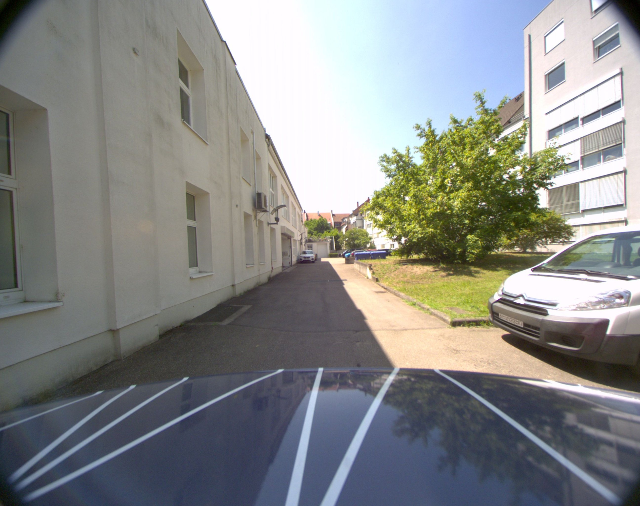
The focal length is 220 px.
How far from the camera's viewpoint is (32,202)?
2.56 m

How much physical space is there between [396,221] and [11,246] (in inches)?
535

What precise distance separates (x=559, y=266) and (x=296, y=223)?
91.7 feet

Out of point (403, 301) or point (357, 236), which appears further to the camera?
point (357, 236)

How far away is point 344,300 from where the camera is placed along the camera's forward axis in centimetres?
794

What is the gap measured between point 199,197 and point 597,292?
313 inches

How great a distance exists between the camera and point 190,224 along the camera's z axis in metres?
6.27

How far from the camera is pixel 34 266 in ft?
8.44

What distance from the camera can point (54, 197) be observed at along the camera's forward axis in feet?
8.79

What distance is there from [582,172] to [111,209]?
25.7 m

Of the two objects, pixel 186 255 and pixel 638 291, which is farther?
pixel 186 255

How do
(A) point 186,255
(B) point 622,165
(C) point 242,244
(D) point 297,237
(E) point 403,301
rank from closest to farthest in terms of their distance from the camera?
(A) point 186,255
(E) point 403,301
(C) point 242,244
(B) point 622,165
(D) point 297,237

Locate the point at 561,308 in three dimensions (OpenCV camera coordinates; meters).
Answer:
(3.01, 0.66, 2.81)

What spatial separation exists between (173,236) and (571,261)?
24.7 feet

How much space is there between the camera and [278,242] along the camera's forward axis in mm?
16951

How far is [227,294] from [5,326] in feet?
16.3

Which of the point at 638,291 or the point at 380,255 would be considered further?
the point at 380,255

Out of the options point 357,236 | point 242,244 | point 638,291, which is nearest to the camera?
point 638,291

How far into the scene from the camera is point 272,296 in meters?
8.77

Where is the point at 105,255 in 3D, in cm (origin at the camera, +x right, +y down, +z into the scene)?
(-307, 0, 320)

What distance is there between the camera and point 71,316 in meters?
2.82

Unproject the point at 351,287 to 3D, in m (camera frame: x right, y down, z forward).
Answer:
(1.43, 1.53, 10.72)

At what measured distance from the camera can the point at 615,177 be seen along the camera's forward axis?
14294mm
